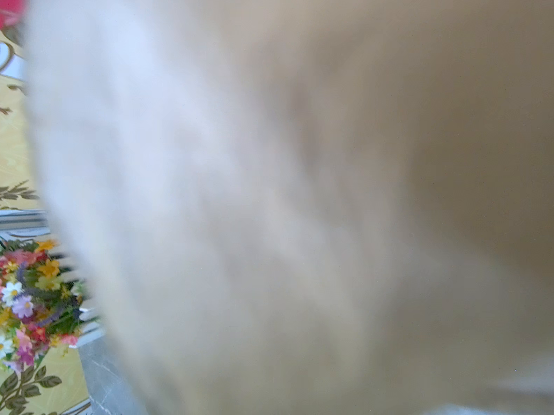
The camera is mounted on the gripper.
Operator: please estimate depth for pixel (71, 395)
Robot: Roughly 66.5 centimeters
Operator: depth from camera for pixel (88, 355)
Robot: Roughly 65.9 centimeters
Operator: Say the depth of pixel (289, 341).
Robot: Roughly 14.4 centimeters
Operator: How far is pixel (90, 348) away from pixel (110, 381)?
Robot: Roughly 9.9 centimeters
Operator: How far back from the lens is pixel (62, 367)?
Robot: Roughly 67.4 centimeters
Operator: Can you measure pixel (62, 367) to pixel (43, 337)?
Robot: Roughly 40.1 centimeters
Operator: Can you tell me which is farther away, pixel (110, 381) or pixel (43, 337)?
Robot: Pixel (110, 381)
